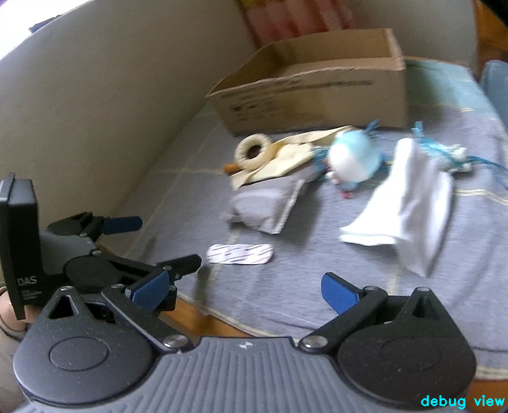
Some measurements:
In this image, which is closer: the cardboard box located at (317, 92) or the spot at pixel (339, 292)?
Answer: the spot at pixel (339, 292)
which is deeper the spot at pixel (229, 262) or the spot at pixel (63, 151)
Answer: the spot at pixel (63, 151)
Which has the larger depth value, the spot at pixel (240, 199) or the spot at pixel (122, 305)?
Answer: the spot at pixel (240, 199)
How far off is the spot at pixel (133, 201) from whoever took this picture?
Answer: 0.37 meters
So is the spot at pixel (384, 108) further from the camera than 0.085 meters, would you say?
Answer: yes
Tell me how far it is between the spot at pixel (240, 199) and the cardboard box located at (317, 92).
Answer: 0.15 meters
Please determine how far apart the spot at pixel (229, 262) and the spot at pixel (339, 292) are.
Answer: 0.13 meters
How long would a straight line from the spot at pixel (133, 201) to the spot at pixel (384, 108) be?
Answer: 0.39 meters
